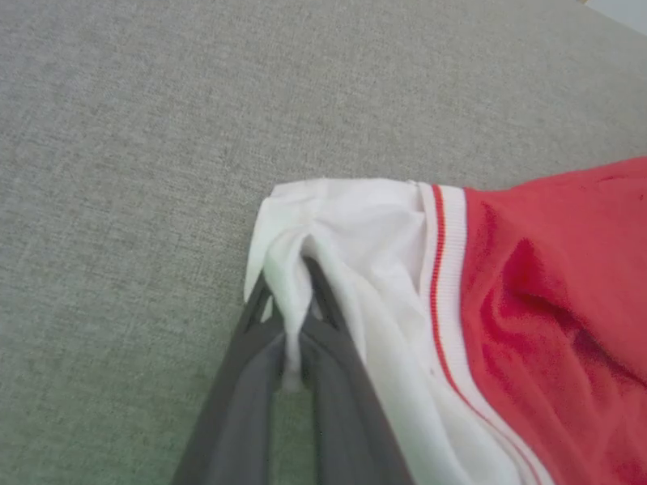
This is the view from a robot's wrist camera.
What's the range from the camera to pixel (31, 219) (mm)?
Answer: Roughly 106 millimetres.
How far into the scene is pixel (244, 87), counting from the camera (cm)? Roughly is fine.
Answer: The camera is 15 centimetres from pixel (244, 87).
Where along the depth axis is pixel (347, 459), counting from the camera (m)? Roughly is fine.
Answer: About 0.06 metres.
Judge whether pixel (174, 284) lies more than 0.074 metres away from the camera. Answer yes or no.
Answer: Yes.
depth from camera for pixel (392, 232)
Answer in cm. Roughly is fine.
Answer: Depth: 13 centimetres.
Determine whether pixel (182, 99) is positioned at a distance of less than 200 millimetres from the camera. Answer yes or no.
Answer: Yes.
